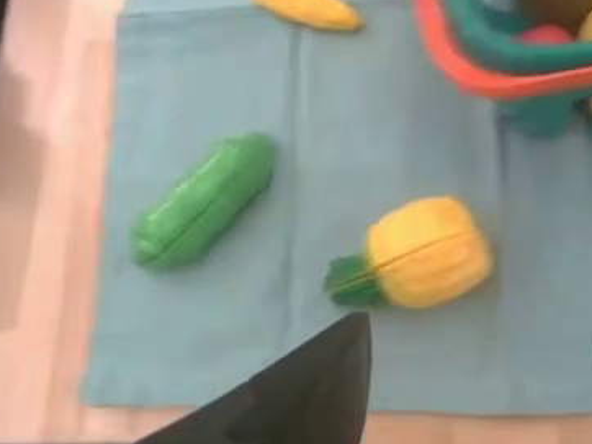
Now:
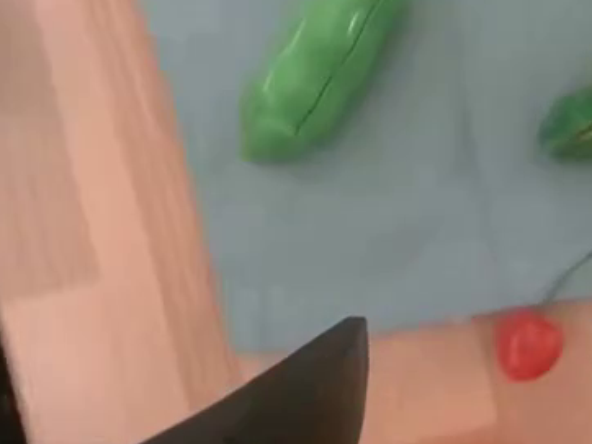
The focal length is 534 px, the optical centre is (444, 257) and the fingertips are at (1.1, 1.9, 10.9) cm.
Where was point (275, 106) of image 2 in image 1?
[150, 234]
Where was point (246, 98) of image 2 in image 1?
[135, 226]
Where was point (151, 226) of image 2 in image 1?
[64, 302]
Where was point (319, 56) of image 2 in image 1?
[186, 207]
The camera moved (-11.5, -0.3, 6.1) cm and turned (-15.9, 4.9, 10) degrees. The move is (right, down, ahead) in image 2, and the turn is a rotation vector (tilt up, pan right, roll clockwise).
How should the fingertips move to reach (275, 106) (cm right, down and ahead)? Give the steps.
In image 1: (150, 234)
Lens distortion: small
With the camera's turn undone = (150, 234) rotated by (15.9, -4.9, -10) degrees = (61, 137)
Disparity in x = 61 − 275 = -214 px
Pixels from centre = 61 − 444 = -383 px
Depth = (focal length × move right − pixels from centre × move ahead) / disparity = (534 × (-11.5) − (-383) × 6.1) / (-214) = (-6141 − (-2336.3)) / (-214) = -3804.7 / (-214) = 17.8 cm
Right of the camera = (x − centre x) × depth / focal length = (275 − 444) × 17.8 / 534 = -5.6 cm
Down from the camera = (y − centre y) × depth / focal length = (106 − 257) × 17.8 / 534 = -5.0 cm
Offset = (right, down, depth) − fingertips = (-5.6, -5.0, 17.8) − (1.1, 1.9, 10.9) = (-6.7, -6.9, 6.9) cm
Between the fingers? no
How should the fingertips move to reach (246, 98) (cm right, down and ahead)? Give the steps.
In image 1: (135, 226)
Lens distortion: small
With the camera's turn undone = (135, 226) rotated by (15.9, -4.9, -10) degrees = (41, 131)
Disparity in x = 41 − 246 = -205 px
Pixels from centre = 41 − 444 = -403 px
Depth = (focal length × move right − pixels from centre × move ahead) / disparity = (534 × (-11.5) − (-403) × 6.1) / (-205) = (-6141 − (-2458.3)) / (-205) = -3682.7 / (-205) = 18.0 cm
Right of the camera = (x − centre x) × depth / focal length = (246 − 444) × 18.0 / 534 = -6.7 cm
Down from the camera = (y − centre y) × depth / focal length = (98 − 257) × 18.0 / 534 = -5.4 cm
Offset = (right, down, depth) − fingertips = (-6.7, -5.4, 18.0) − (1.1, 1.9, 10.9) = (-7.8, -7.3, 7.1) cm
Between the fingers? no
